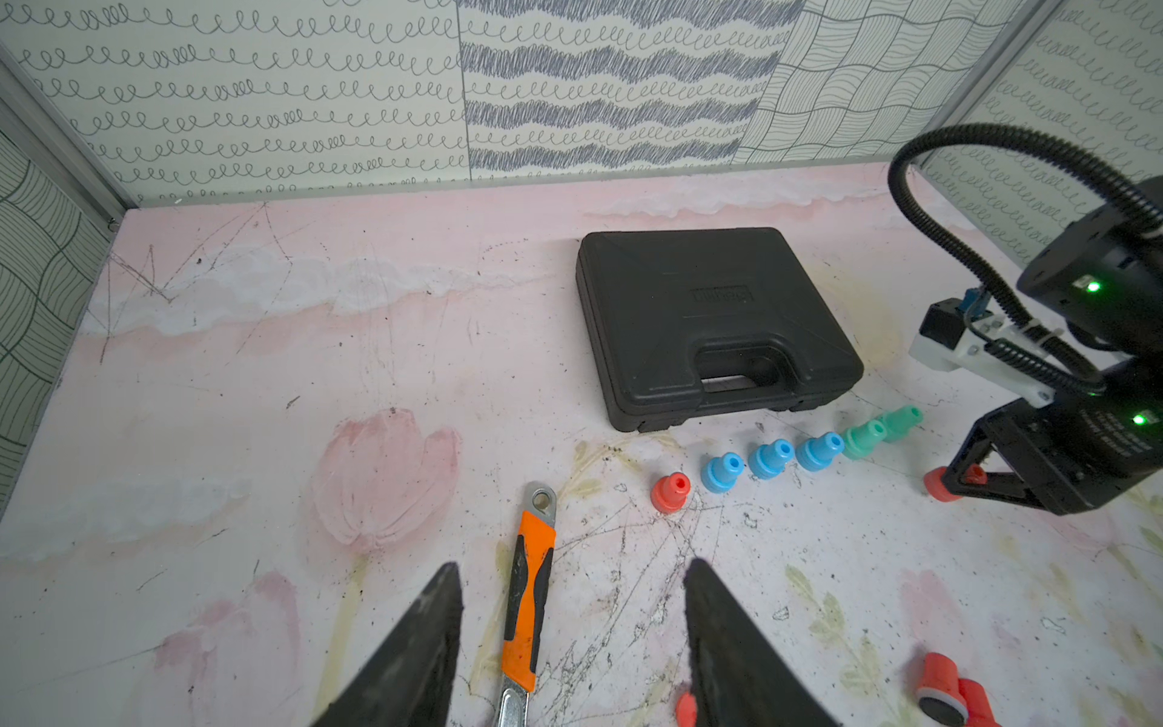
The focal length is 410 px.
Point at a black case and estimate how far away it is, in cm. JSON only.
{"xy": [700, 304], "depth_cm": 37.5}
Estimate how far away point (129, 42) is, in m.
0.362
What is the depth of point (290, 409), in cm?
34.2
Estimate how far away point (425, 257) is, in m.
0.449
